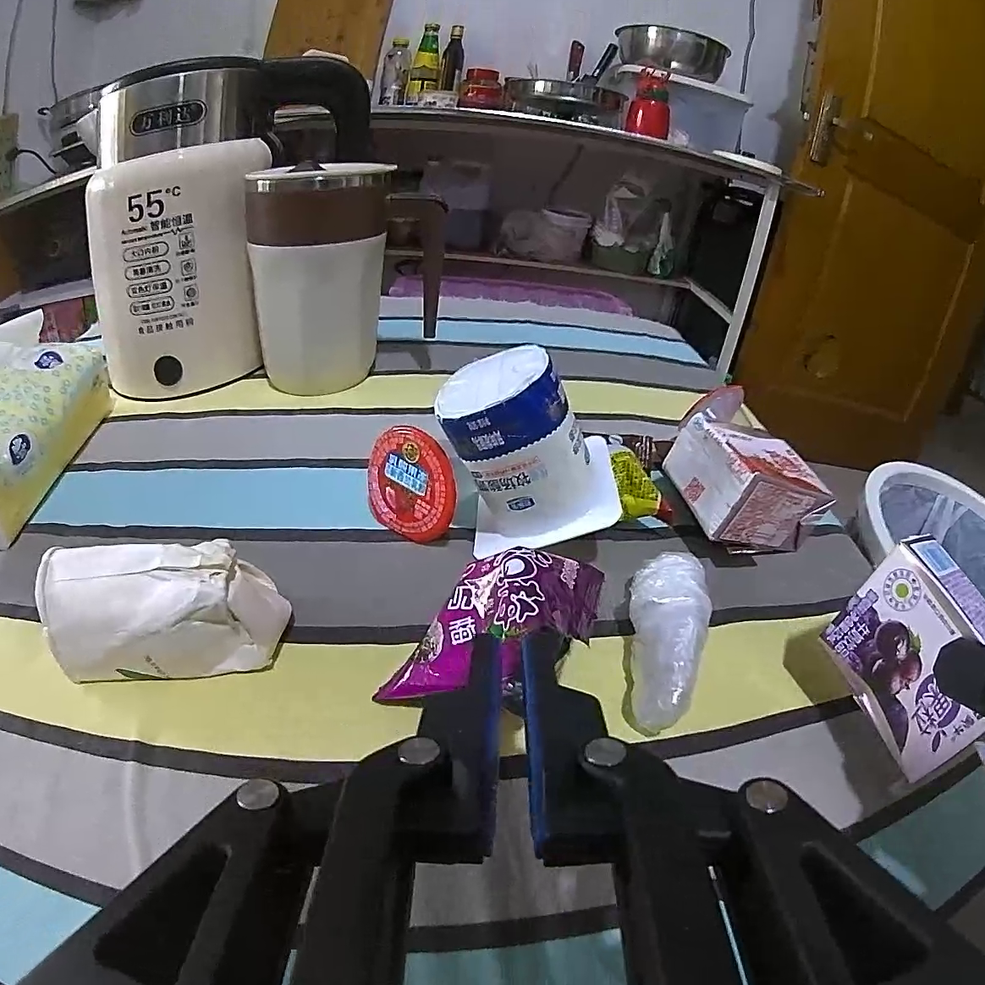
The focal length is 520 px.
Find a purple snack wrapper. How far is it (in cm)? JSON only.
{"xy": [512, 611], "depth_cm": 14.3}
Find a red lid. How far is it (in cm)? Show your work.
Position in the image: (411, 497)
Opposite edges: (412, 426), (412, 541)
Span in the image = 541 - 426 = 115 px
Actual span ≈ 4.6 cm
Distance from the camera = focal length · actual span / span in the image = 520 · 4.6 / 115 = 20.8 cm
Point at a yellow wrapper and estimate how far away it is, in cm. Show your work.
Position in the image: (630, 487)
Opposite edges: (628, 447), (644, 516)
Span in the image = √((644 - 628)² + (516 - 447)²) = 71 px
Actual span ≈ 3.1 cm
Distance from the camera = focal length · actual span / span in the image = 520 · 3.1 / 71 = 22.7 cm
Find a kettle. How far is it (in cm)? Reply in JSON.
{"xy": [182, 258], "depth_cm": 23.1}
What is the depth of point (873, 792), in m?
0.14
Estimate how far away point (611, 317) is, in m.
0.46
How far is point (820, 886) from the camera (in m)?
0.05
